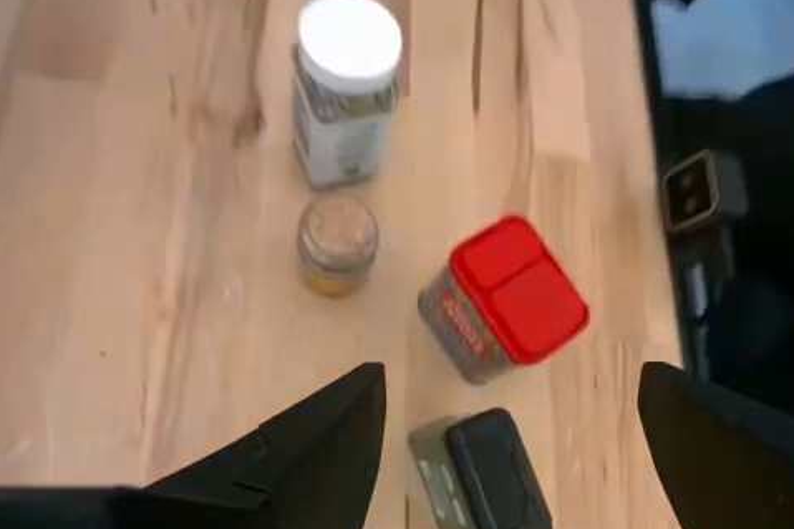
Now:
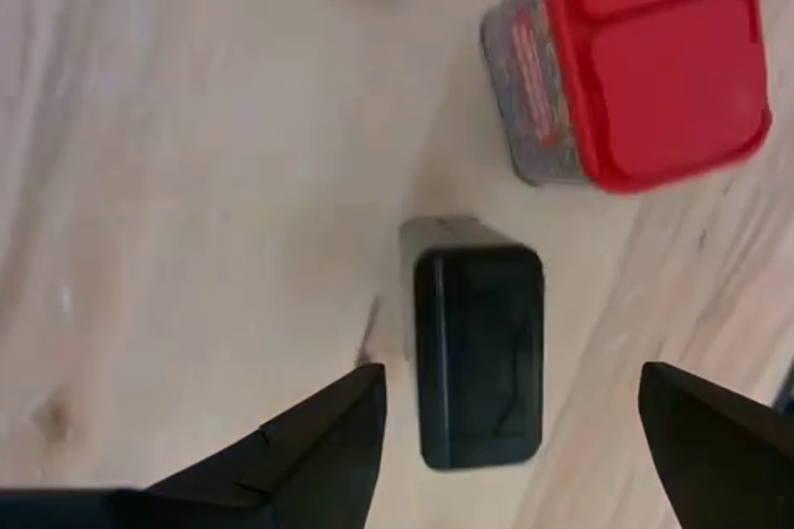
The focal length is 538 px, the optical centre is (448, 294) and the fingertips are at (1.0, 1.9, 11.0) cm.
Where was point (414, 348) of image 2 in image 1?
[459, 489]
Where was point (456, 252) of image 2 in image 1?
[461, 423]
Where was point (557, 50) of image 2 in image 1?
[474, 305]
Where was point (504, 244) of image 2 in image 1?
[484, 411]
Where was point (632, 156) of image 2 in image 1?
[531, 343]
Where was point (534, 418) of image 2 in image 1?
[542, 504]
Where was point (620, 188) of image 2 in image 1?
[533, 361]
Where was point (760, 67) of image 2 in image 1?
[570, 285]
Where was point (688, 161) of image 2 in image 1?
[561, 336]
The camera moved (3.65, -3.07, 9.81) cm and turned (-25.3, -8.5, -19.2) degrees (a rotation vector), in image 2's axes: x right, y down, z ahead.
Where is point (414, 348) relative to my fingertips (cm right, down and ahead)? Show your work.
Match in image 1: (459, 489)
Lens distortion: small
With the camera's turn undone = (459, 489) rotated by (25.3, 8.5, 19.2) degrees = (513, 254)
Disparity in x = 513 - 414 = 99 px
Pixels from centre = 513 - 448 = 65 px
Depth = (focal length * move right - pixels from centre * move ahead) / disparity = (538 * 3.65 - 65 * 9.81) / 99 = (1963.7 - 637.65) / 99 = 1326.05 / 99 = 13.4 cm
Right of the camera = (x - centre x) * depth / focal length = (414 - 448) * 13.4 / 538 = -0.8 cm
Down from the camera = (y - centre y) * depth / focal length = (348 - 294) * 13.4 / 538 = 1.3 cm
Offset = (right, down, depth) - fingertips = (-0.8, 1.3, 13.4) - (1.0, 1.9, 11.0) = (-1.8, -0.6, 2.4) cm
If I closed now, would that point be between the fingertips? no
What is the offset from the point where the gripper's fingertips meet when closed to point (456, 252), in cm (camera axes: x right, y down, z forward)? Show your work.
Match in image 1: (461, 423)
Lens distortion: small
With the camera's turn undone = (461, 423) rotated by (25.3, 8.5, 19.2) degrees = (538, 196)
Disparity in x = 538 - 456 = 82 px
Pixels from centre = 538 - 448 = 90 px
Depth = (focal length * move right - pixels from centre * move ahead) / disparity = (538 * 3.65 - 90 * 9.81) / 82 = (1963.7 - 882.9) / 82 = 1080.8 / 82 = 13.2 cm
Right of the camera = (x - centre x) * depth / focal length = (456 - 448) * 13.2 / 538 = 0.2 cm
Down from the camera = (y - centre y) * depth / focal length = (252 - 294) * 13.2 / 538 = -1.0 cm
Offset = (right, down, depth) - fingertips = (0.2, -1.0, 13.2) - (1.0, 1.9, 11.0) = (-0.8, -2.9, 2.2) cm
If I closed now, would that point be between the fingertips? no
